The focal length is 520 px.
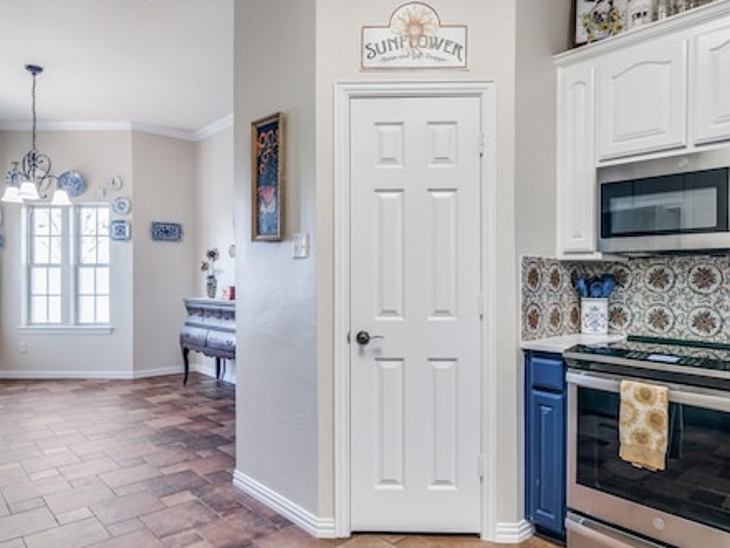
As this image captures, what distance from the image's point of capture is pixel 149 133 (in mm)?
6460

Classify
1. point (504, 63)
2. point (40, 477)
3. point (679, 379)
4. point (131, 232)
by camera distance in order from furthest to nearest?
point (131, 232)
point (40, 477)
point (504, 63)
point (679, 379)

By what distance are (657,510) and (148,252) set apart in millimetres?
5917

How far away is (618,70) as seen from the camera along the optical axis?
2436mm

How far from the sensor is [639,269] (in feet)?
8.88

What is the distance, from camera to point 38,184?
621cm

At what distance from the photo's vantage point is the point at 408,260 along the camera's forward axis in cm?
248

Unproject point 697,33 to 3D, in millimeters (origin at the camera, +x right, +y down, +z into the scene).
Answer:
(1420, -1022, 2193)

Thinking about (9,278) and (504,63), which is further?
(9,278)

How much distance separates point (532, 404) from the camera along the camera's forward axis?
2.45m

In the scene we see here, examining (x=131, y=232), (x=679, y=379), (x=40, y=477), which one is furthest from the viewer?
(x=131, y=232)

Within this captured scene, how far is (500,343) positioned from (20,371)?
20.3 feet

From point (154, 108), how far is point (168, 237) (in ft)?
5.16

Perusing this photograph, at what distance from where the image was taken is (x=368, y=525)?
98.2 inches

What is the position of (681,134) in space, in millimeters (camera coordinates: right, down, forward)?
(1382, -607, 2242)

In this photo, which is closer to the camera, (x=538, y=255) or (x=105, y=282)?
(x=538, y=255)

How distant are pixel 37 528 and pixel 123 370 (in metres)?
3.84

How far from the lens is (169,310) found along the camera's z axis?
21.7 ft

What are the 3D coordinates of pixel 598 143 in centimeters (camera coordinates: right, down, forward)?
(114, -64, 252)

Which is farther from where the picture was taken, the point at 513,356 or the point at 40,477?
the point at 40,477

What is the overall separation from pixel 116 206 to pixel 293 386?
182 inches

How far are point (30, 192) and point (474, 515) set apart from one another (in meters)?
4.46

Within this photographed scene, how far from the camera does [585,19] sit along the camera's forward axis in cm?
270
